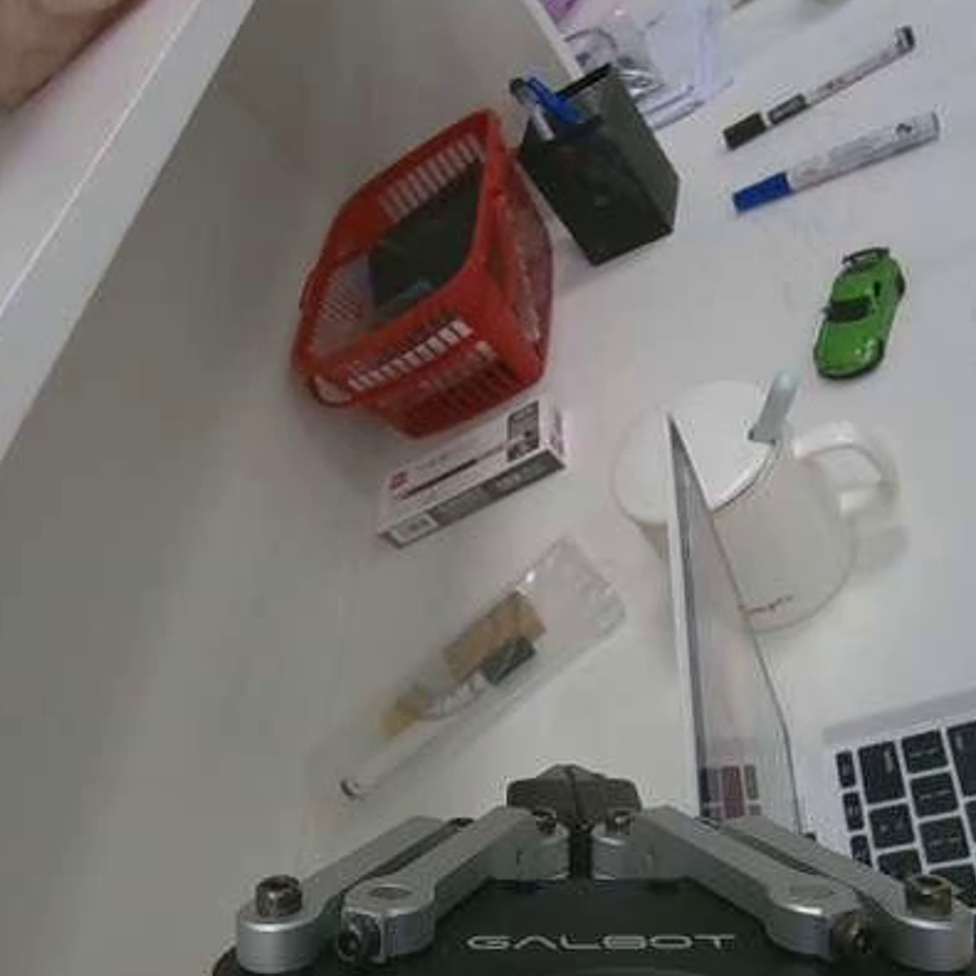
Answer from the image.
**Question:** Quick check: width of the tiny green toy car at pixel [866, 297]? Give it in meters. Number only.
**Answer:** 0.037

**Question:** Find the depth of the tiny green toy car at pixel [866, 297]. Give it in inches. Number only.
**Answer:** 21.4

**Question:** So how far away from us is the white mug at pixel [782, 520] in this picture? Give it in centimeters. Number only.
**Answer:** 43.1

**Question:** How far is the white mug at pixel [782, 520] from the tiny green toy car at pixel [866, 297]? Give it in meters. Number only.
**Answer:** 0.190

